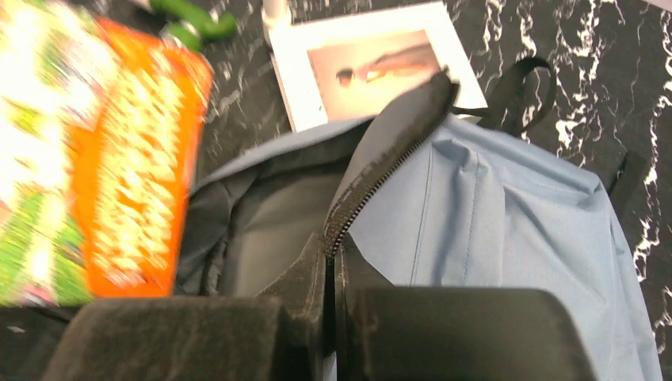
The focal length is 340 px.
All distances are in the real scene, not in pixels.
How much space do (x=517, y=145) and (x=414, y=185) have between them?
12.7 centimetres

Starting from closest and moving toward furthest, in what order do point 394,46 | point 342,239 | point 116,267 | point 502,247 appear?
point 342,239
point 116,267
point 502,247
point 394,46

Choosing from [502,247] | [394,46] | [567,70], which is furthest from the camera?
[567,70]

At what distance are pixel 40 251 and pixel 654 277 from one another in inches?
22.64

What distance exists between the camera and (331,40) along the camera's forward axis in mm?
395

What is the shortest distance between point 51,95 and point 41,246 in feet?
0.22

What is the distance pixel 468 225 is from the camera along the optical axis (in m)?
0.33

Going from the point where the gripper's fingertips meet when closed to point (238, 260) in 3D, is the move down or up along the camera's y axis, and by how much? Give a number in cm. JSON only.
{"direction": "down", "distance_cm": 4.7}

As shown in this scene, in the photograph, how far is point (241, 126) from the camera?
399 mm

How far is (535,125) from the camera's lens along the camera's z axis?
446 millimetres

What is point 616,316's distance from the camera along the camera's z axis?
32.1 cm

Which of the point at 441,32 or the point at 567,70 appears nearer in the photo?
the point at 441,32

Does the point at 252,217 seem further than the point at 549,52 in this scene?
No

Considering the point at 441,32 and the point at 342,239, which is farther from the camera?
the point at 441,32

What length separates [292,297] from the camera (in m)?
0.08

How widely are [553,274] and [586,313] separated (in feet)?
0.14

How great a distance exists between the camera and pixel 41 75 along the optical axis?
0.15 m

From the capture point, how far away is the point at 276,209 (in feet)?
1.11

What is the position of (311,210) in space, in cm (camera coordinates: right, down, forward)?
(-2.5, 1.6, 33.8)

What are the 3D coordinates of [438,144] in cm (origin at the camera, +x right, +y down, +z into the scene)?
(10.8, -5.3, 36.4)

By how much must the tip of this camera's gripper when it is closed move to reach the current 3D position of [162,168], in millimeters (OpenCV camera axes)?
(-83, -31, 29)

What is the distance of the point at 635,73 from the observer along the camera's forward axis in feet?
1.62

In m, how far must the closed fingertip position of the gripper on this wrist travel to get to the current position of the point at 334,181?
0.20

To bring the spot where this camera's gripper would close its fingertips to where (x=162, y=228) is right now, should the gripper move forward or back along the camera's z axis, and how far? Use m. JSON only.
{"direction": "forward", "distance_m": 0.031}

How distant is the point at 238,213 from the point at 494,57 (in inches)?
15.68

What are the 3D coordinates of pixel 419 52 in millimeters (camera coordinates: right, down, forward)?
(98, -167, 404)

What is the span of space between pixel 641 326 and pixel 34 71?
0.48m
